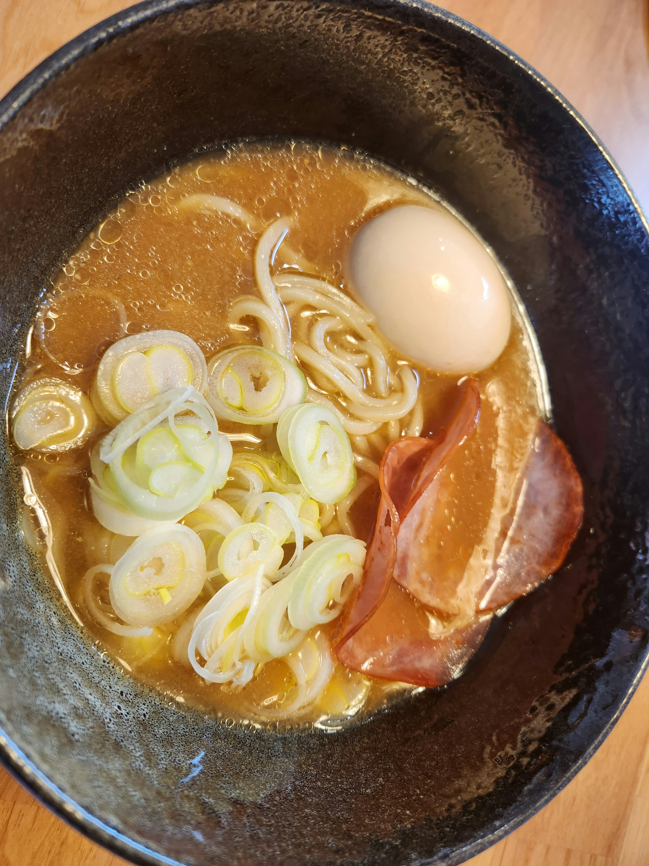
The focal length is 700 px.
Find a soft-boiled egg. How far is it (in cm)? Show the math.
Pixel: (431, 289)
Edge pixels: (372, 220), (493, 360)
Apparent size = √((493 - 372)² + (360 - 220)²) = 185 px
Real size ≈ 5.5 cm
Distance from the camera = focal length × real size / apparent size = 700 × 5.5 / 185 = 20.8 cm
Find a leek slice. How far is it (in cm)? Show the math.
Pixel: (164, 458)
Edge pixels: (109, 527), (213, 417)
Apparent size = √((213 - 109)² + (527 - 417)²) = 151 px
Real size ≈ 4.0 cm
Distance from the camera = focal length × real size / apparent size = 700 × 4.0 / 151 = 18.5 cm
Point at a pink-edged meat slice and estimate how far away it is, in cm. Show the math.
Pixel: (380, 600)
Edge pixels: (393, 678), (468, 379)
Apparent size = √((468 - 393)² + (678 - 379)²) = 308 px
Real size ≈ 9.2 cm
Distance from the camera = focal length × real size / apparent size = 700 × 9.2 / 308 = 20.9 cm
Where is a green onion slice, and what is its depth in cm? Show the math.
Pixel: (145, 372)
Edge pixels: (90, 396), (198, 347)
Apparent size = √((198 - 90)² + (396 - 347)²) = 119 px
Real size ≈ 3.2 cm
Distance from the camera = focal length × real size / apparent size = 700 × 3.2 / 119 = 18.8 cm
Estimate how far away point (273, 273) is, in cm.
21.1
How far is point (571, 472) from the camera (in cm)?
21.6
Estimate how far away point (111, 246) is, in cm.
20.3
